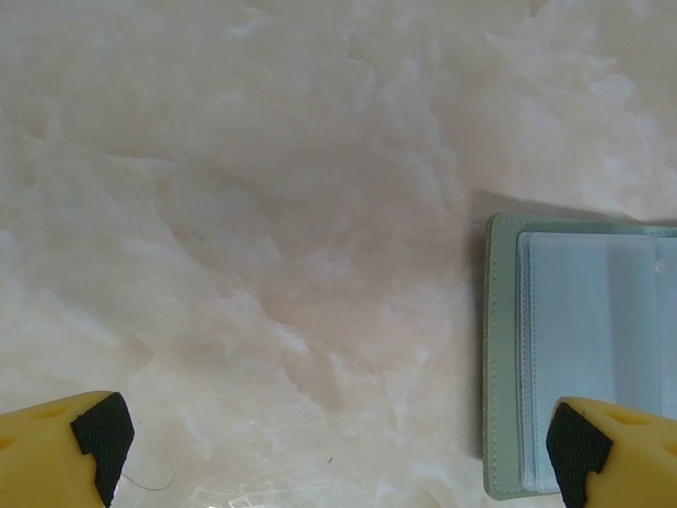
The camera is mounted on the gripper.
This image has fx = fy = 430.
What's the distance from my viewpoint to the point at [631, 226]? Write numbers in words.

eighteen centimetres

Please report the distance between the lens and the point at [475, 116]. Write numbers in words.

seventeen centimetres

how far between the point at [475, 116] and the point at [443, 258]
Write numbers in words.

six centimetres

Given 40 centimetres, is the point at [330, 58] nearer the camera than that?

yes

